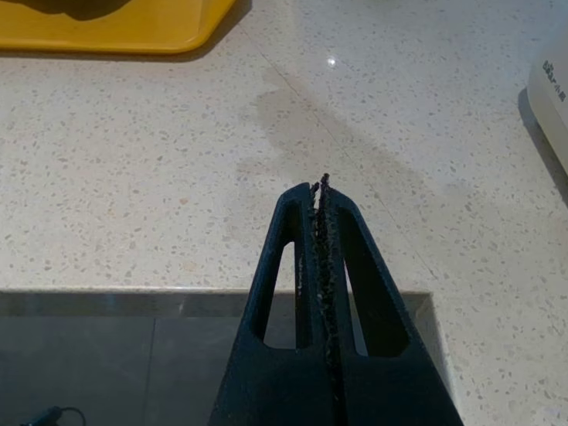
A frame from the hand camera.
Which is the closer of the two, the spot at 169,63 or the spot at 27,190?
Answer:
The spot at 27,190.
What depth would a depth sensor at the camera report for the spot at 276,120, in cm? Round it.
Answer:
36 centimetres.
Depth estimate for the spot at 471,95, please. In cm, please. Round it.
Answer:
39 centimetres.
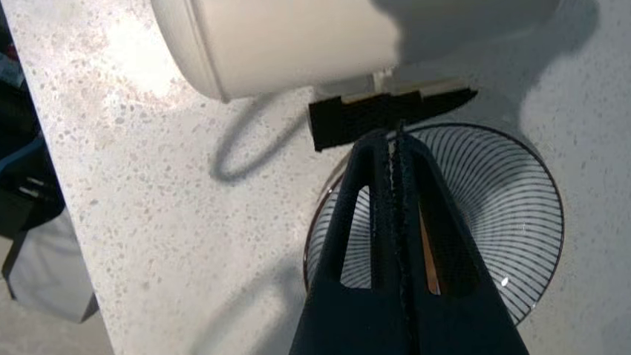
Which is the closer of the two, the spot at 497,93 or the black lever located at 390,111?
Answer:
The black lever located at 390,111.
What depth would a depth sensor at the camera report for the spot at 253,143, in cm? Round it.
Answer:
31 centimetres.
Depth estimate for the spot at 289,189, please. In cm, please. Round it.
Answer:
32 centimetres.
